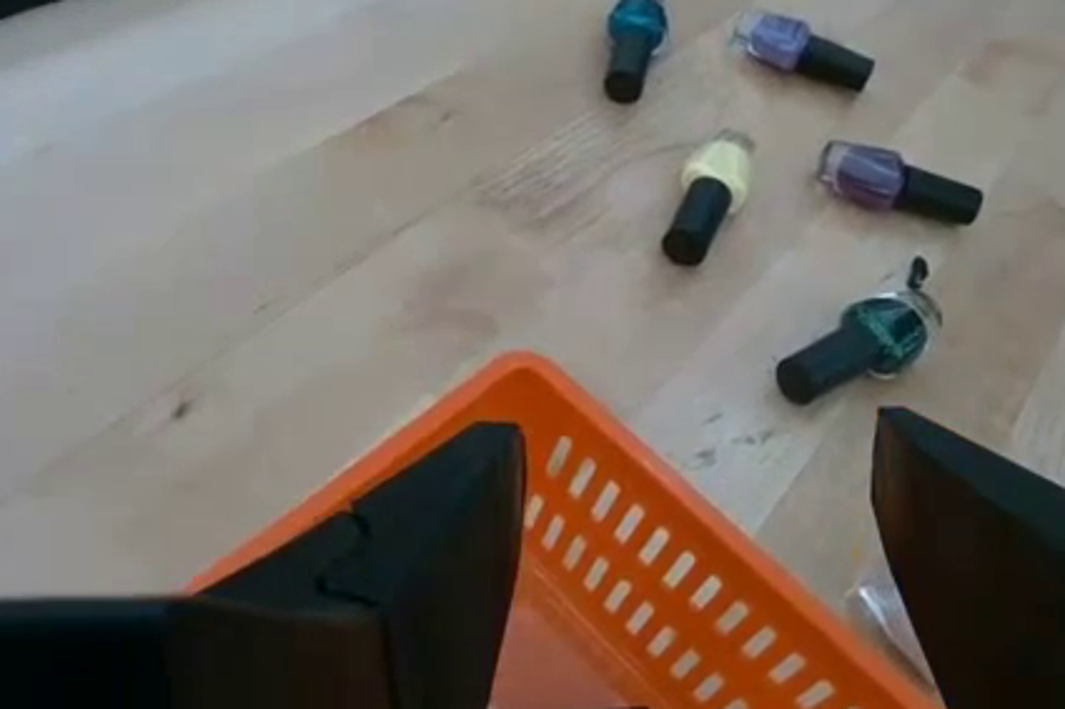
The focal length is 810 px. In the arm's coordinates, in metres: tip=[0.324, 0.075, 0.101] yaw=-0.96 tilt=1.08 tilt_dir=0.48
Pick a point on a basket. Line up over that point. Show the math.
Basket: at (700, 635)
Going straight down, the gripper lands at: (550, 670)
Offset right in the image ≈ 0.028 m
Offset up in the image ≈ 0.001 m
Image right, in the arm's axes = (cos(yaw), sin(yaw)) = (cos(-0.96), sin(-0.96)) = (0.574, -0.819)
Image up, in the arm's axes = (-sin(yaw), cos(yaw)) = (0.819, 0.574)
Move = offset right × image right + offset up × image up = 0.028 × (0.574, -0.819) + 0.001 × (0.819, 0.574) = (0.017, -0.022) m
New position = tip + move = (0.324, 0.075) + (0.017, -0.022) = (0.341, 0.053) m
Distance to move = √(0.017² + (-0.022)²) = 0.028 m
Lined up before moving (within 0.02 m)? 0.028 ≥ 0.02, so no
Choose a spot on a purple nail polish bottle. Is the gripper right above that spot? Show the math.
Purple nail polish bottle: at (868, 174)
Going straight down, the gripper lands at: (550, 670)
Offset right in the image ≈ 0.106 m
Offset up in the image ≈ 0.178 m
Image right, in the arm's axes = (cos(yaw), sin(yaw)) = (cos(-0.96), sin(-0.96)) = (0.574, -0.819)
Image up, in the arm's axes = (-sin(yaw), cos(yaw)) = (0.819, 0.574)
Move = offset right × image right + offset up × image up = 0.106 × (0.574, -0.819) + 0.178 × (0.819, 0.574) = (0.207, 0.015) m
New position = tip + move = (0.324, 0.075) + (0.207, 0.015) = (0.531, 0.090) m
Distance to move = √(0.207² + 0.015²) = 0.208 m
Lined up (within 0.02 m)? 0.208 ≥ 0.02, so no
